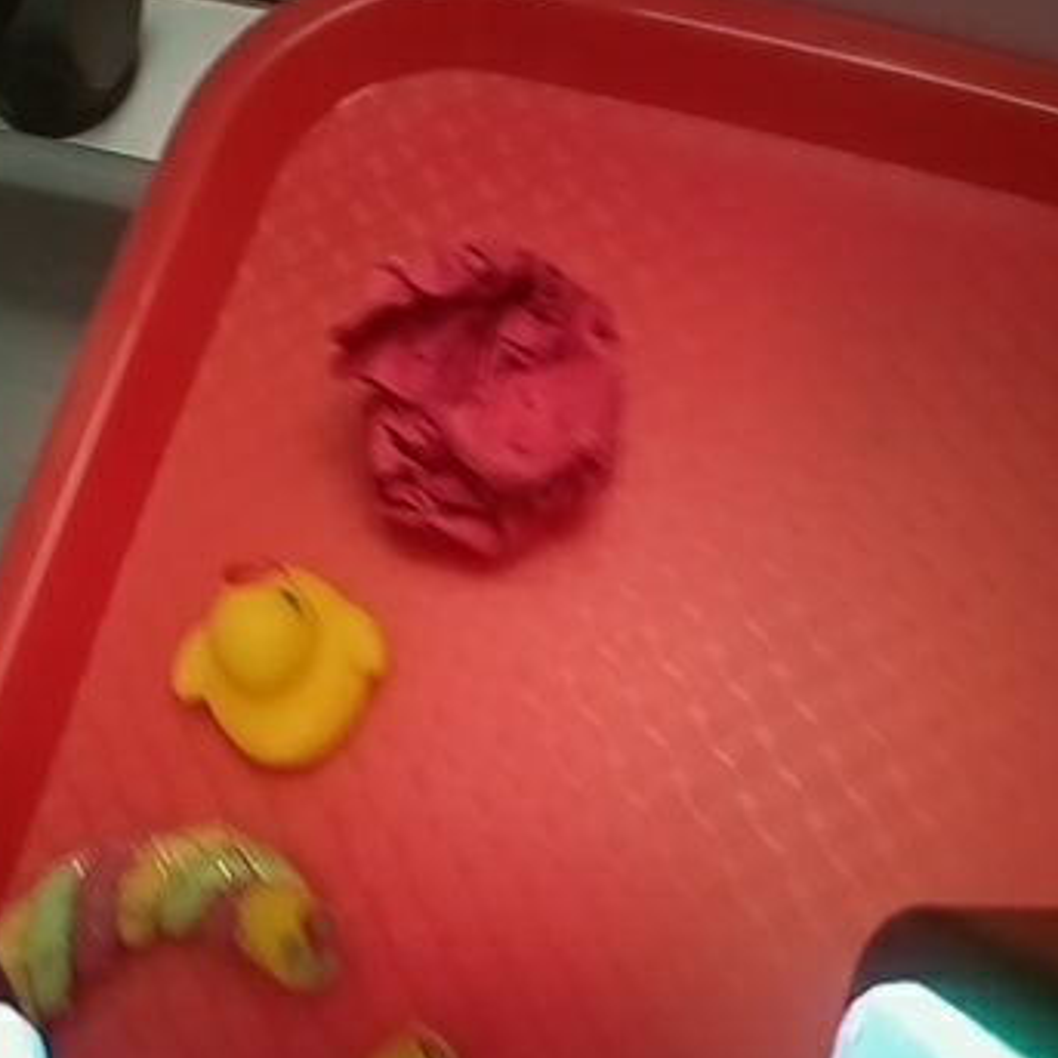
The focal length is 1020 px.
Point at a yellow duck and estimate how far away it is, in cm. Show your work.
Pixel: (285, 658)
Opposite edges: (211, 612), (354, 720)
Span in the image = √((354 − 211)² + (720 − 612)²) = 179 px
True span ≈ 3.1 cm
Distance from the camera = focal length × true span ÷ span in the image = 1020 × 3.1 ÷ 179 = 17.7 cm
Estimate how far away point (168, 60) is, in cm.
23.4
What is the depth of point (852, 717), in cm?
17.9
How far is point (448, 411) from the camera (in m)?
0.166
